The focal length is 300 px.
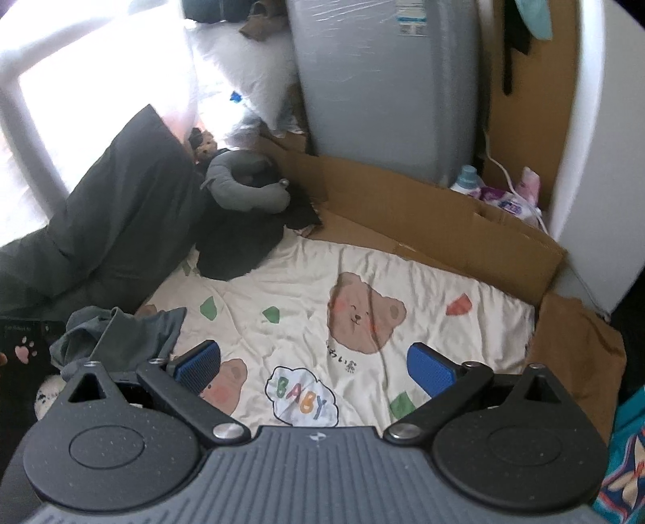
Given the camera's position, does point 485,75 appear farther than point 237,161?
No

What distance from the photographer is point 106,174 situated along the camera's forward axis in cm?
68.8

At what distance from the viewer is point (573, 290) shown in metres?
0.502

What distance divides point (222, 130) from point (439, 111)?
0.704m

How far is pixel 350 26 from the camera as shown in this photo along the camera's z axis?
544mm

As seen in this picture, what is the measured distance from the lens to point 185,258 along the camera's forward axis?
36.44 inches

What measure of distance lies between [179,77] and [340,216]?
76.4 centimetres

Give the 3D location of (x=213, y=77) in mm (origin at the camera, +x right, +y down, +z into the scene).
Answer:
(-367, -655, 819)

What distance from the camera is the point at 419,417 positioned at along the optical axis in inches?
2.40

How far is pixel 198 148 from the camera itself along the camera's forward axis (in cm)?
89.2

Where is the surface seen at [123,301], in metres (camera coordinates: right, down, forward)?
(-0.623, 0.105, 0.789)

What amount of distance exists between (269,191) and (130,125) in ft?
1.701

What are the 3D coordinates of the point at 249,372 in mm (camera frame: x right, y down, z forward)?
(-162, 241, 644)

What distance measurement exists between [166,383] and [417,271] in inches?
29.77

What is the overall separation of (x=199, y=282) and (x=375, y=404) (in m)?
0.613

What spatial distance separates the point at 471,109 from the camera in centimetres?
67.5

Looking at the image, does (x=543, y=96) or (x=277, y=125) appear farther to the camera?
(x=277, y=125)

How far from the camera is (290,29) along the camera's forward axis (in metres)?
0.680

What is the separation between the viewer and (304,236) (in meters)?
0.935

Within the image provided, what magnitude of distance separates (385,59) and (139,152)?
73.0 cm
